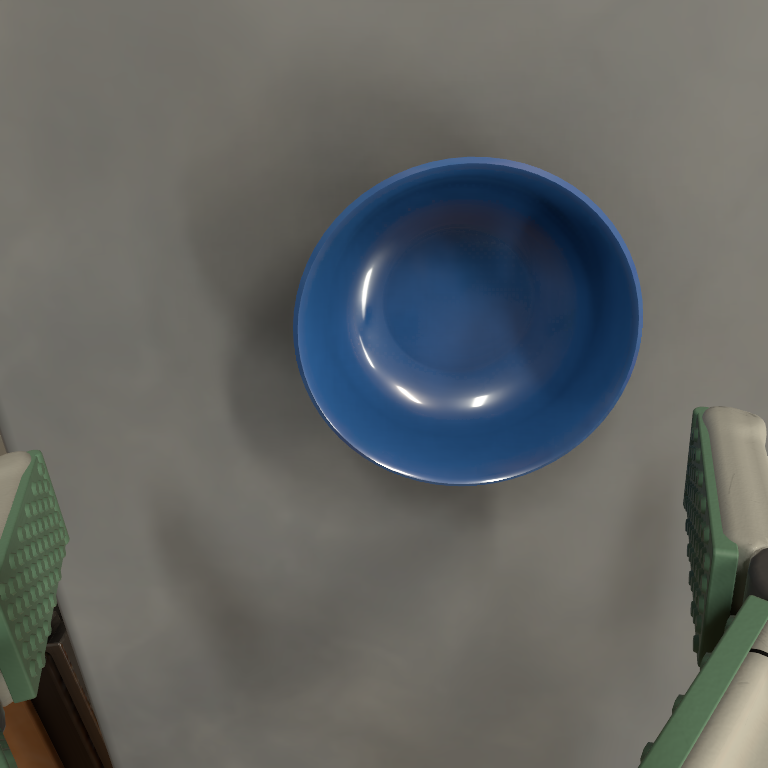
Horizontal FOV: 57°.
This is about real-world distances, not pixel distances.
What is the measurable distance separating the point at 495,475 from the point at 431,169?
0.076 meters

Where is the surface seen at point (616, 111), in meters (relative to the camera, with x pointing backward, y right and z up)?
(-0.173, 0.057, 0.067)

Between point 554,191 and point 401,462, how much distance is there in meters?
0.074

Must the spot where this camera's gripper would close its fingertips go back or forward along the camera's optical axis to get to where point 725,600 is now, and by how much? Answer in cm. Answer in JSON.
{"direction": "back", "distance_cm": 4.8}

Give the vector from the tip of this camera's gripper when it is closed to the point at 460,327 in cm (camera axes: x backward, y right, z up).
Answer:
(-3.2, 2.5, 3.5)

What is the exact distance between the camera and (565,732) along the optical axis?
26.0 cm

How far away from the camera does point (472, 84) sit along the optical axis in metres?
0.171

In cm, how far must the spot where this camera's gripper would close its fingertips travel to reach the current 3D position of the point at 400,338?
4.8

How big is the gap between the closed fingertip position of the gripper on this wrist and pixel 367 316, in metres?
0.048

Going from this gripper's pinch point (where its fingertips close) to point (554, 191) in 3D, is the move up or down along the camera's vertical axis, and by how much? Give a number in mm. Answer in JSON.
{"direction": "up", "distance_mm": 61}

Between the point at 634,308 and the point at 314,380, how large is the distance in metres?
0.075

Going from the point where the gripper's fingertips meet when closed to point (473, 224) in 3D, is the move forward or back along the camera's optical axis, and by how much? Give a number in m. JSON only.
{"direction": "forward", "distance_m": 0.021}

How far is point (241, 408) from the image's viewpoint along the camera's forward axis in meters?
0.209

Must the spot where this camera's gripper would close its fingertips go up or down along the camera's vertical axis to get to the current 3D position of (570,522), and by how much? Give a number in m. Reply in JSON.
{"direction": "down", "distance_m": 0.023}

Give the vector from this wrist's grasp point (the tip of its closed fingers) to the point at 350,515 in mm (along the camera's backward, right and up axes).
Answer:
(-66, -6, -21)

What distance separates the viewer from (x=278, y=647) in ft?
0.808

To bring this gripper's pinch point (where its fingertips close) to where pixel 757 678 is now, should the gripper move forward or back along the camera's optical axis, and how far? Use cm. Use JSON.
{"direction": "back", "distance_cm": 7.2}

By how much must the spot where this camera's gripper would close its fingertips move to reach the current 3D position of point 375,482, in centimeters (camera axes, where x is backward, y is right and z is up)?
(-6.1, 0.2, -1.0)

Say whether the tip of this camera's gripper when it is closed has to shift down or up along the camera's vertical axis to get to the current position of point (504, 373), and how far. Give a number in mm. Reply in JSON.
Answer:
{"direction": "up", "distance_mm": 23}

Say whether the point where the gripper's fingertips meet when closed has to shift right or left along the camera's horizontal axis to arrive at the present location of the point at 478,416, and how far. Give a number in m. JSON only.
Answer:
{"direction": "right", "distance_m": 0.030}
